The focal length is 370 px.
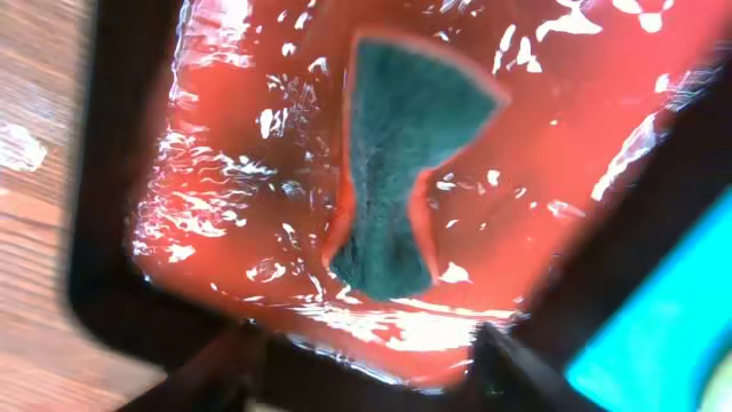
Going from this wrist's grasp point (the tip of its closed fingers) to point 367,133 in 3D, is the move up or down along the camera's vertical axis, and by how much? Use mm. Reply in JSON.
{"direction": "up", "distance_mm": 62}

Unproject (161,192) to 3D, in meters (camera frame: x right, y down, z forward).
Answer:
(-0.094, -0.007, 0.169)

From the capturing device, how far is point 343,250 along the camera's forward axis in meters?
0.163

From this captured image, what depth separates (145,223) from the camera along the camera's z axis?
17.6 centimetres

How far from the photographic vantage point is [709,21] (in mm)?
125

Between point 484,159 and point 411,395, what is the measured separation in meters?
0.133

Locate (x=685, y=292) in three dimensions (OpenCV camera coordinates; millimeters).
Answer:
(145, 39, 167)

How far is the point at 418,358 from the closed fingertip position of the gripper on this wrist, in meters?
0.113

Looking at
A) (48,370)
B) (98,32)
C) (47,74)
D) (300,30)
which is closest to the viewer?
(98,32)

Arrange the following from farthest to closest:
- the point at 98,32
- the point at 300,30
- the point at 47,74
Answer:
the point at 47,74 → the point at 300,30 → the point at 98,32

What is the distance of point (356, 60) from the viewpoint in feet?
0.440

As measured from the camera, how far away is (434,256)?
0.169 m

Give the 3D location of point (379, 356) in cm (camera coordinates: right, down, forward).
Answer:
(0.6, 7.9, 19.6)

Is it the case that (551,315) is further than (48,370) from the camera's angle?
No

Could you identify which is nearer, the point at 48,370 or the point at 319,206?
the point at 319,206

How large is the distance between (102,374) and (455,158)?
0.247 metres

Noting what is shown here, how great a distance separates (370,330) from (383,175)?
88mm

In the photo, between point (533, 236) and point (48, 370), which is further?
point (48, 370)

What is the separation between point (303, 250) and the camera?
0.176 meters

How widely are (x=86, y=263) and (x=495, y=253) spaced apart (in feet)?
0.577

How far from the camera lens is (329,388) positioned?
0.187 meters

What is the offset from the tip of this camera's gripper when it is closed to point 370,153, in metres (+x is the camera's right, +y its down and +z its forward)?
(0.002, -0.054, 0.047)

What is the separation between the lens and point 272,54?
143mm

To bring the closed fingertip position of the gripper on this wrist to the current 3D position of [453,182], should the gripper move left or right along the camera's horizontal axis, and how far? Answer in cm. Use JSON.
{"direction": "right", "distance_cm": 3.7}

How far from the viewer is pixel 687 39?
0.128 metres

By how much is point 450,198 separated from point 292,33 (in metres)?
0.090

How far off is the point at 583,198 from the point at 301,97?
4.82 inches
